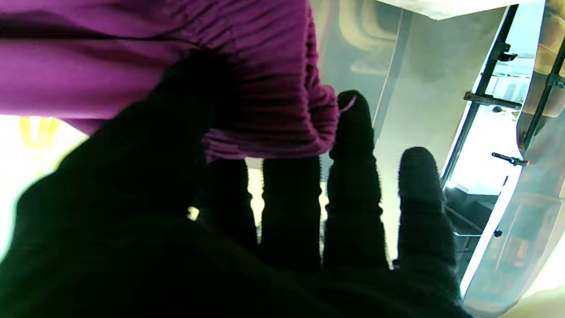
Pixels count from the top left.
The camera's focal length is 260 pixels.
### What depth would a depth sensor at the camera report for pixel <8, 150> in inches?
Roughly 17.7 inches.

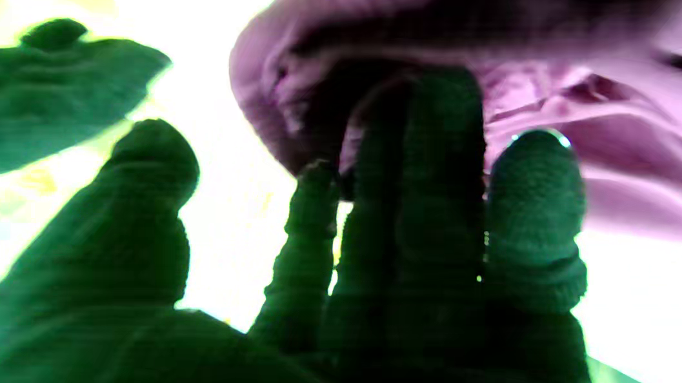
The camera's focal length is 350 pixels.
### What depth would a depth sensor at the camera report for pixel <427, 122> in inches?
Roughly 4.1 inches.

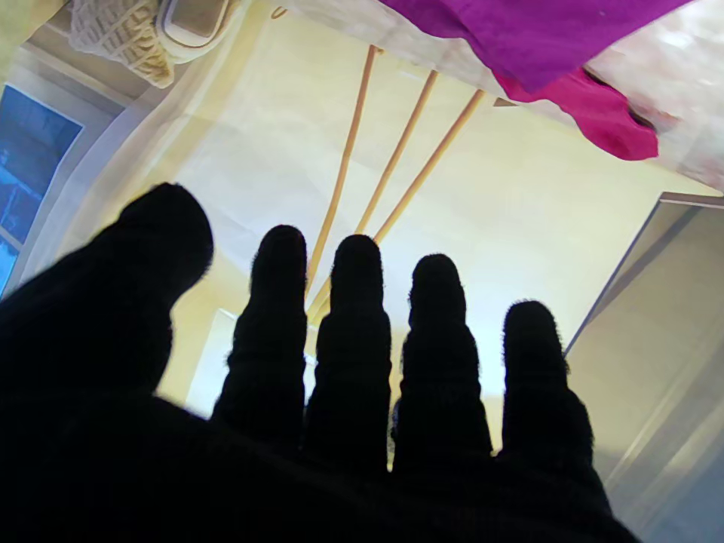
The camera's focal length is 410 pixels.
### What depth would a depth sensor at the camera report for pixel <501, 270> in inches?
Roughly 20.9 inches.

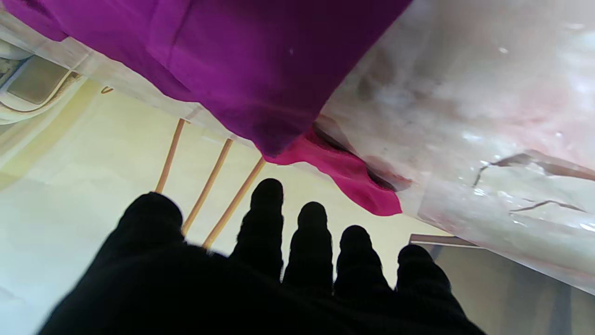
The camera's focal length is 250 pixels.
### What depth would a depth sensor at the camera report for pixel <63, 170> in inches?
Roughly 16.3 inches.

